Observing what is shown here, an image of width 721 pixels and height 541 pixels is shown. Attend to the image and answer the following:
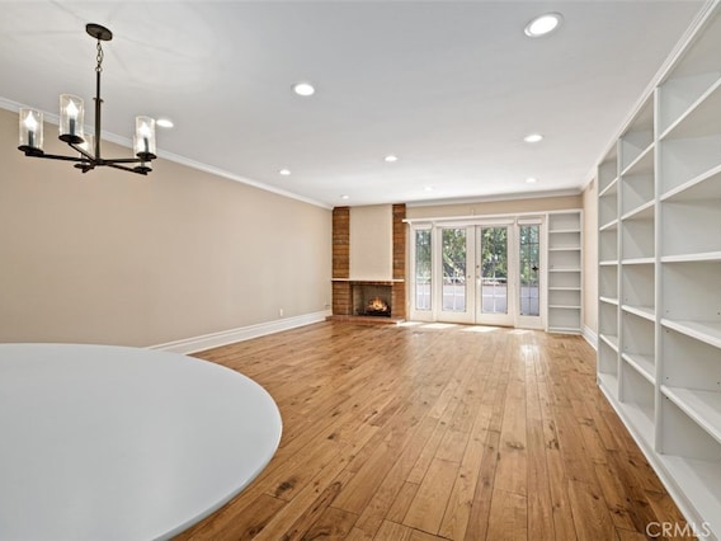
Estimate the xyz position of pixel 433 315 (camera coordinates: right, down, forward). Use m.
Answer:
(1.46, 0.90, 7.16)

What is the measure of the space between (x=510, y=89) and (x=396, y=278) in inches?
193

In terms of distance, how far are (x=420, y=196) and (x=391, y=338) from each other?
2.74m

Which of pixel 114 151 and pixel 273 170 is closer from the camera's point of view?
pixel 114 151

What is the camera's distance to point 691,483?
1690 millimetres

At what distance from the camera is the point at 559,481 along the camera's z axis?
184cm

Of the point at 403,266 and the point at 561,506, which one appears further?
the point at 403,266

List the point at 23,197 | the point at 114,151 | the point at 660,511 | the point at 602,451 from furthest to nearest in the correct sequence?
the point at 114,151, the point at 23,197, the point at 602,451, the point at 660,511

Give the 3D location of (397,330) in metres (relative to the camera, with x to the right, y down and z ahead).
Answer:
(0.66, 1.06, 6.27)

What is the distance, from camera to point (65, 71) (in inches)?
98.0

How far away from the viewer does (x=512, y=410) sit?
2.74m

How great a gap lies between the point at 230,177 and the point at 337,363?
308 cm

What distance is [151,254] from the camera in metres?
4.07

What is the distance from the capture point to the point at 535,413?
106 inches

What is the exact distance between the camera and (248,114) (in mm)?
3157

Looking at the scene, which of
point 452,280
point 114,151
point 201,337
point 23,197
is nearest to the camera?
point 23,197

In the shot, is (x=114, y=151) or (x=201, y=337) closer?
(x=114, y=151)

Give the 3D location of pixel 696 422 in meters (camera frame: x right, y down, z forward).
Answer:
(1.65, 0.74, 1.74)

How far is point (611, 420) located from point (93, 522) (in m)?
3.11

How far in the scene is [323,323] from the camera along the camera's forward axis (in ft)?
23.2

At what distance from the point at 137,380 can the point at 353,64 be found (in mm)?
2270

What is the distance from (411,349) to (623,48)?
366 centimetres

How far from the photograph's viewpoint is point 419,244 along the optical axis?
7.32 meters
